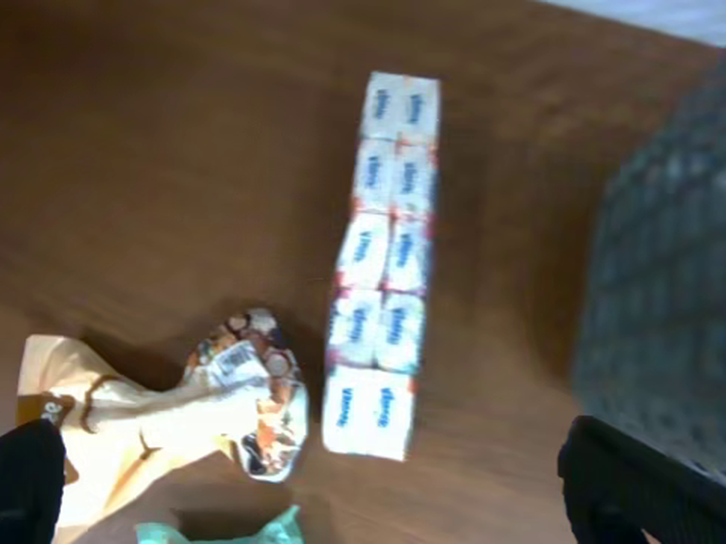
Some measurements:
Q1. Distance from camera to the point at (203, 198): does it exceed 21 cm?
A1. Yes

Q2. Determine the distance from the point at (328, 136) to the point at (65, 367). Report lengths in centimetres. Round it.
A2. 28 cm

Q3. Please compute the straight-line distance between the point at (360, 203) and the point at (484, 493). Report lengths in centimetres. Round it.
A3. 23 cm

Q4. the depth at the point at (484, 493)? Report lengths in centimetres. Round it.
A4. 37 cm

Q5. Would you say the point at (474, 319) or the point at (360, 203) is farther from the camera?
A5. The point at (474, 319)

